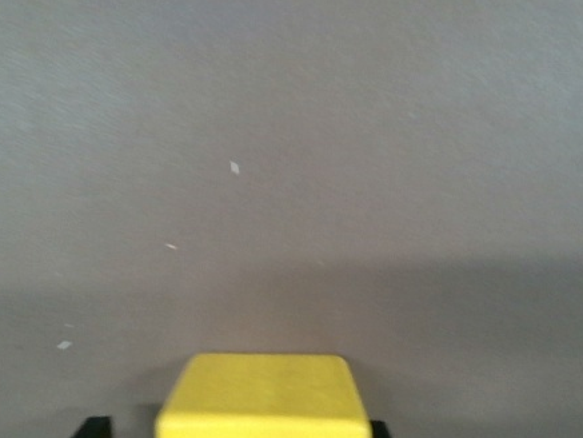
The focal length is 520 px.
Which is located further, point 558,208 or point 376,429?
point 558,208

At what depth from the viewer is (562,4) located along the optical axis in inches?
6.17

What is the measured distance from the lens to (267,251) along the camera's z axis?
0.159m

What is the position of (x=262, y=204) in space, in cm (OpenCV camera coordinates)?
(-0.9, -0.4, 15.8)

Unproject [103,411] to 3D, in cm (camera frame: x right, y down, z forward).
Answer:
(-6.1, 6.2, 16.1)

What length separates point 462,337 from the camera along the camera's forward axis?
0.532 ft

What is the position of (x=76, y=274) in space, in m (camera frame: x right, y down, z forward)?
(-0.067, 0.017, 0.158)

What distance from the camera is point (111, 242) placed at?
15.8 cm

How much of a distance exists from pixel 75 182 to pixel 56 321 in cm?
4.4

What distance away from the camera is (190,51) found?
15.5 cm

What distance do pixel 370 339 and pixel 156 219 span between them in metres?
0.076

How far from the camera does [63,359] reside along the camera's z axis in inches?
6.28

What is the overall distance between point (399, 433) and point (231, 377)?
62 millimetres

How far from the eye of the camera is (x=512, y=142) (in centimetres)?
15.9

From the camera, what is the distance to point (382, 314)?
16.1 centimetres

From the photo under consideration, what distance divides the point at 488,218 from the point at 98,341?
0.128 m

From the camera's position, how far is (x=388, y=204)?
159 millimetres

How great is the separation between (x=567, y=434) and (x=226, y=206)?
0.434ft

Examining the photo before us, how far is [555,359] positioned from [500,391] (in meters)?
0.020

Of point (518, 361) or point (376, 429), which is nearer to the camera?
point (376, 429)
